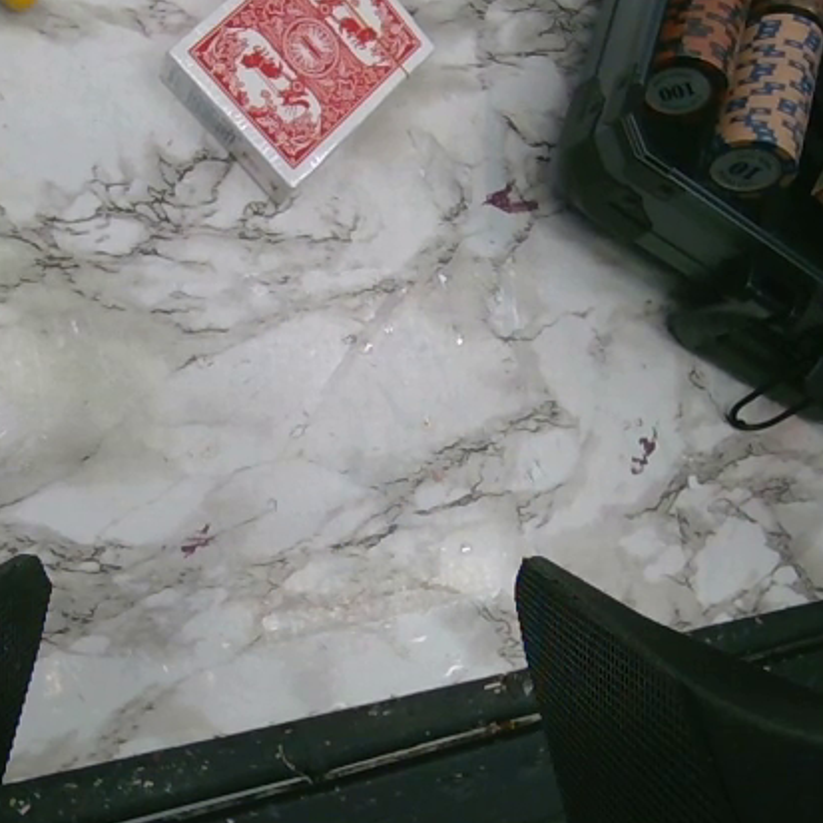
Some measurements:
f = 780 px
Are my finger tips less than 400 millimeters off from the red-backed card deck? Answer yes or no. yes
